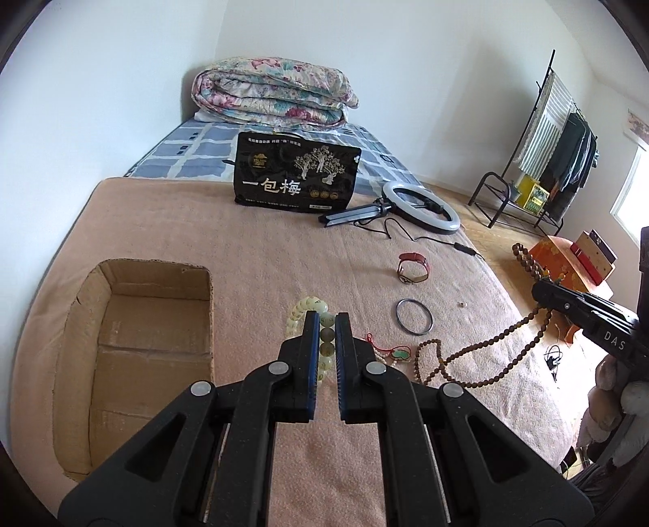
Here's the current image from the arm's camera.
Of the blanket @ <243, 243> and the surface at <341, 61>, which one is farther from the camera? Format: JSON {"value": "surface at <341, 61>"}
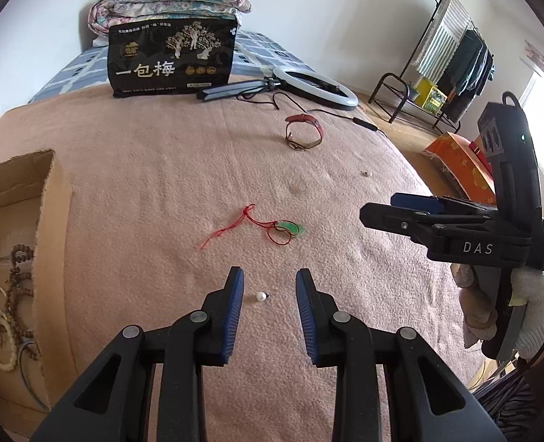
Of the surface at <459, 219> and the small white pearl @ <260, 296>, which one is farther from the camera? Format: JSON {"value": "small white pearl @ <260, 296>"}
